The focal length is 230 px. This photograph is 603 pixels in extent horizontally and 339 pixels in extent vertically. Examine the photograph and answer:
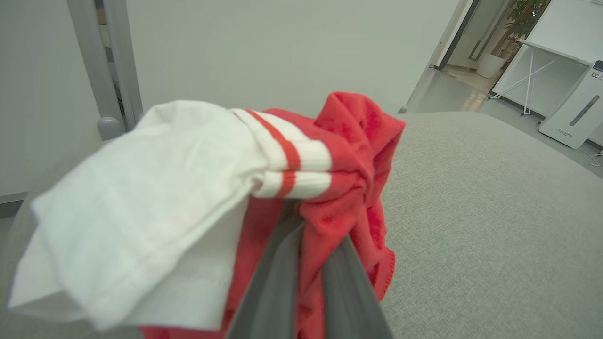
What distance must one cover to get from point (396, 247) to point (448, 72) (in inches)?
166.81

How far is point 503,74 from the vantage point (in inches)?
109.73

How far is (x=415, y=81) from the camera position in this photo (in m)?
0.908

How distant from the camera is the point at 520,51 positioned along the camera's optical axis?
8.405 feet

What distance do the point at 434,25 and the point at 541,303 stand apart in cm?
86.1

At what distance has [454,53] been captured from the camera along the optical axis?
3.335 m

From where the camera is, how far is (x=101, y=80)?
16.72 inches

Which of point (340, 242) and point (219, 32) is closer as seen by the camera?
point (340, 242)

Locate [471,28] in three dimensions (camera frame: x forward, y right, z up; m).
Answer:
(3.160, 2.425, 1.995)

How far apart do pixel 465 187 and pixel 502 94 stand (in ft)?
11.791

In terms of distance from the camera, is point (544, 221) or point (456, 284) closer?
point (456, 284)

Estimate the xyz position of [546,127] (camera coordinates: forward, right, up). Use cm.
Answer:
(214.6, 240.4, 40.9)

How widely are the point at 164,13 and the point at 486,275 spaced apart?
605 mm

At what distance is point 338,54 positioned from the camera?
652 millimetres

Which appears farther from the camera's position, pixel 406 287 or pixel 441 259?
pixel 441 259

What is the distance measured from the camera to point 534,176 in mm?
396

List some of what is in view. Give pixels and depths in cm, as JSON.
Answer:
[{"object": "seat", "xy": [480, 197], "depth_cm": 30.0}]

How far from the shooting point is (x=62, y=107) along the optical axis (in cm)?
41.6
